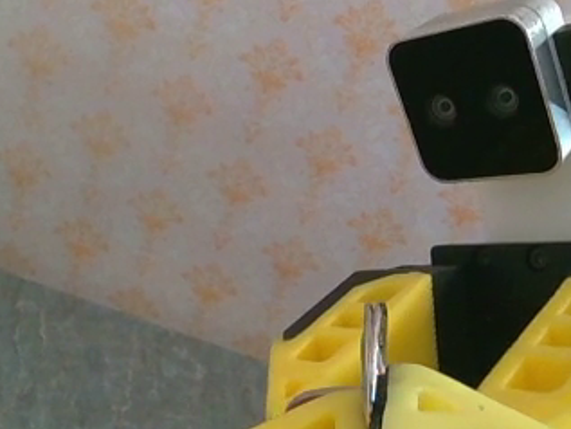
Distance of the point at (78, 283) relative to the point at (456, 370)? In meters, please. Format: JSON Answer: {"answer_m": 0.671}
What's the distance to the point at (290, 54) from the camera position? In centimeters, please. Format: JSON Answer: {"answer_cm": 62.5}
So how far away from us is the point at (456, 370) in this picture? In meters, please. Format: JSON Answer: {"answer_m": 0.181}
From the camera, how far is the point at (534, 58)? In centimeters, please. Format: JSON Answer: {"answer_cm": 16.1}
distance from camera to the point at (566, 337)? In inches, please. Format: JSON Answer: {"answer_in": 5.1}
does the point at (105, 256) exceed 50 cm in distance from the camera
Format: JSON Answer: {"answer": true}
